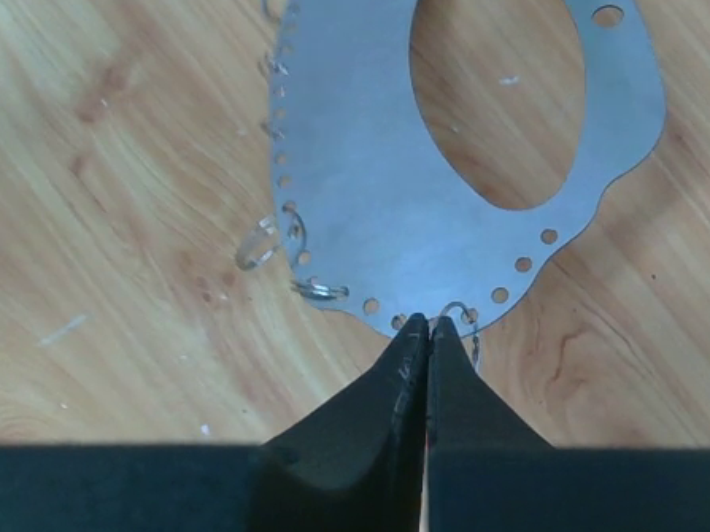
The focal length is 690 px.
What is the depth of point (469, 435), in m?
0.082
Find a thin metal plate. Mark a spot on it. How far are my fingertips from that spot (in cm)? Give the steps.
Where the fingertips would meet: at (430, 332), depth ≈ 14.9 cm
Thin metal plate: at (410, 242), depth ≈ 23.4 cm
Forward = object depth - fingertip depth = 23.4 - 14.9 = 8.5 cm
Right of the fingertips ≈ -1.0 cm
Down from the fingertips ≈ -2.0 cm
Straight-line distance = √(forward² + right² + down²) = √(8.5² + (-1.0)² + (-2.0)²) = 8.8 cm
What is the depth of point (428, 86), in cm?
25.3
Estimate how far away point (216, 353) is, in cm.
26.0
